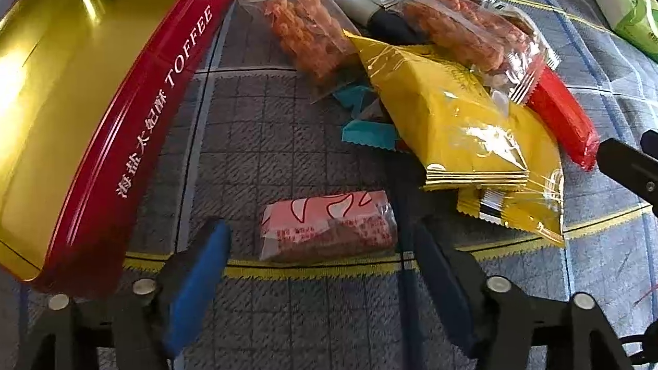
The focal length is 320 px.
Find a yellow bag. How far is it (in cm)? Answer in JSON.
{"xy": [439, 106], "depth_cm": 11.8}
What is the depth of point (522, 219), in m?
0.130
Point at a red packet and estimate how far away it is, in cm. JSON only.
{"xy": [552, 99], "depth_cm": 16.0}
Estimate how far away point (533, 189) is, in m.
0.136
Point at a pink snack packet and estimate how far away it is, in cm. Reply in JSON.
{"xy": [346, 224], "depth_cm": 11.0}
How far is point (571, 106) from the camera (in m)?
0.165
